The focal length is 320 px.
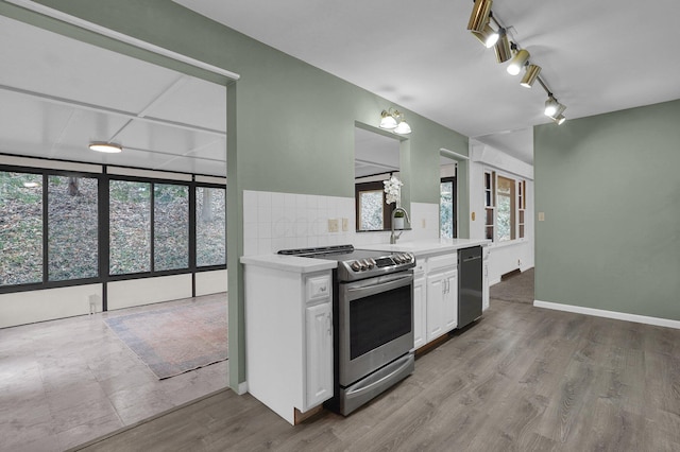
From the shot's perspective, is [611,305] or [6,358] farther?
[611,305]

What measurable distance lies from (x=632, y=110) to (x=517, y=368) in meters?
3.52

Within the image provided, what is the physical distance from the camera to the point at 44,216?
4566 millimetres

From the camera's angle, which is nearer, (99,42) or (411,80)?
(99,42)

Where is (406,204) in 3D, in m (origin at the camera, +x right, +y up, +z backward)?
(0.82, 0.27, -4.00)

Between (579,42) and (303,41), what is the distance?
2.09 meters

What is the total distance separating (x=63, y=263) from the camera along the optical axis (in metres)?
4.75

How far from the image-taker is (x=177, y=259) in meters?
5.87

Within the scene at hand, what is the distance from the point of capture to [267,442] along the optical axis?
176cm

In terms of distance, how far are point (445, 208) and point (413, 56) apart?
14.1ft

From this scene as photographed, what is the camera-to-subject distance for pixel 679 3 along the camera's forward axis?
6.56 ft

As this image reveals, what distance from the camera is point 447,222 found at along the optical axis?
6566mm

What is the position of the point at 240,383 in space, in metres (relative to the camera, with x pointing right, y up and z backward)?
(-0.70, -1.12, -2.29)

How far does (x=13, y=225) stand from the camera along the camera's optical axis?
4383 millimetres

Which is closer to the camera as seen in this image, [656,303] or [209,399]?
[209,399]

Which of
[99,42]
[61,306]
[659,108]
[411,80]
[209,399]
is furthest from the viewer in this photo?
[61,306]

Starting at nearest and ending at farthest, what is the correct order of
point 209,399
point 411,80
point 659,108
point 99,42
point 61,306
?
point 99,42 < point 209,399 < point 411,80 < point 659,108 < point 61,306

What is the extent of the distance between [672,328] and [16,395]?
6218mm

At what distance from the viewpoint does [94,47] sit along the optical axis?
6.64ft

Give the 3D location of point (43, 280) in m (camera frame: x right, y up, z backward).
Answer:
(-4.22, -0.78, -4.59)

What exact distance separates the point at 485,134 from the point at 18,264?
695 centimetres

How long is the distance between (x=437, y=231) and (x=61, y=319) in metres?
5.46

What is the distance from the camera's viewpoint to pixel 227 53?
7.40ft
